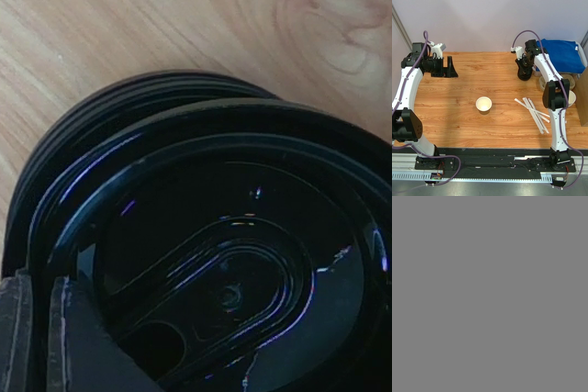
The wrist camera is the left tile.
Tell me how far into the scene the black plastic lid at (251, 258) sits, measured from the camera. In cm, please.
16.2 cm
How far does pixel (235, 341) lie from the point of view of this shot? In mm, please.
165 mm
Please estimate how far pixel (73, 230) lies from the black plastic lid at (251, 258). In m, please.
0.040 m
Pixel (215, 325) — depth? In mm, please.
163 mm
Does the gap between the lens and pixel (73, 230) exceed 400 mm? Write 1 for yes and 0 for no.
0
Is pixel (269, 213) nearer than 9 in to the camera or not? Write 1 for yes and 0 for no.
1
